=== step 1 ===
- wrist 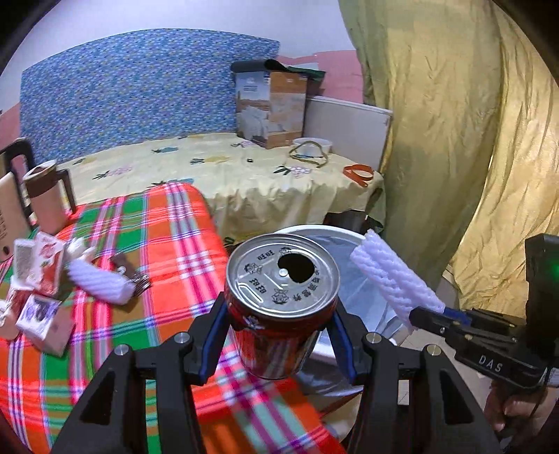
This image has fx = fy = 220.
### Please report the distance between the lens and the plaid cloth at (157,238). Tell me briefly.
Depth: 29.2 cm.

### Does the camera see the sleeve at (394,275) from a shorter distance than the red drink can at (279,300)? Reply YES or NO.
NO

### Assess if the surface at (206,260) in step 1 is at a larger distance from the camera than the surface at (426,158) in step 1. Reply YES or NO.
NO

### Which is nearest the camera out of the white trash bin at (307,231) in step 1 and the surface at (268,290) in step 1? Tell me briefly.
Looks like the surface at (268,290) in step 1.

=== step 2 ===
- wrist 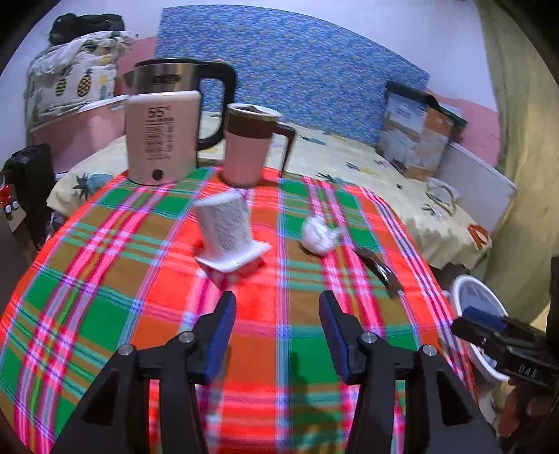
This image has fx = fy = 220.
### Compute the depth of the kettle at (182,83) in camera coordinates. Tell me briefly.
The kettle at (182,83) sits about 25.0 cm away.

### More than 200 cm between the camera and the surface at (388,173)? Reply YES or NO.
NO

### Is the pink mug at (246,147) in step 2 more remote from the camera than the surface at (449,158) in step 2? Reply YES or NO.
NO

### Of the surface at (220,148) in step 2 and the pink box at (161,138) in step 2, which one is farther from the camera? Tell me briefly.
The surface at (220,148) in step 2 sits farther back.

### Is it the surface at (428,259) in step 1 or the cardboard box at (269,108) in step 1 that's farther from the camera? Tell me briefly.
The more distant is the cardboard box at (269,108) in step 1.

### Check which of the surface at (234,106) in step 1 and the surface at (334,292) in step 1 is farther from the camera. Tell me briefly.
The surface at (234,106) in step 1 sits farther back.

